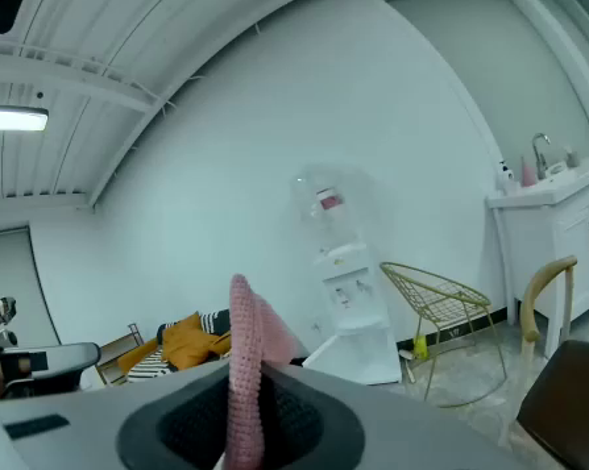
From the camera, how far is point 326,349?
1.04 m

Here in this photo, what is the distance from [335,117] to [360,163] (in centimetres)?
33.3

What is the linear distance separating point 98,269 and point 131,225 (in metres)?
0.89

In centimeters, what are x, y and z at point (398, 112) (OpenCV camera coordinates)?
(64.9, -74.8, 112.2)

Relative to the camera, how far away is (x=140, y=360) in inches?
56.51

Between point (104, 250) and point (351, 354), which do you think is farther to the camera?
point (104, 250)

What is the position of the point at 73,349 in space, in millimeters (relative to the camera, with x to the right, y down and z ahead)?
(-232, 116, 107)

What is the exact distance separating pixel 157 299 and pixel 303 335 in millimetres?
1711

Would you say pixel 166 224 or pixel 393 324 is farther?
pixel 166 224

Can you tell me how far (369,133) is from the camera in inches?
46.45

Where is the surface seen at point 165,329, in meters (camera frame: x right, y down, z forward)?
(-1.290, 0.948, 1.583)

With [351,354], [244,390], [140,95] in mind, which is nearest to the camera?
[244,390]

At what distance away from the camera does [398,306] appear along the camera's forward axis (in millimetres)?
1234

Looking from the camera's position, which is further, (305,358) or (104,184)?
(104,184)

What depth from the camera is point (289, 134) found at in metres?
1.31

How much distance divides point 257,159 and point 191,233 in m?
0.86

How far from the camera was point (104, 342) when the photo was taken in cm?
156.0

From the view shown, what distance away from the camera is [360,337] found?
44.66 inches

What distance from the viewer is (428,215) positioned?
44.78 inches

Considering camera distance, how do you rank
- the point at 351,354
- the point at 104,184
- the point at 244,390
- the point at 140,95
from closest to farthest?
the point at 244,390 → the point at 351,354 → the point at 140,95 → the point at 104,184

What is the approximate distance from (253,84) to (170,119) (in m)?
0.89

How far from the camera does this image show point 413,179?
114.4cm

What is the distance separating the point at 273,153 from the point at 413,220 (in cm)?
97.6
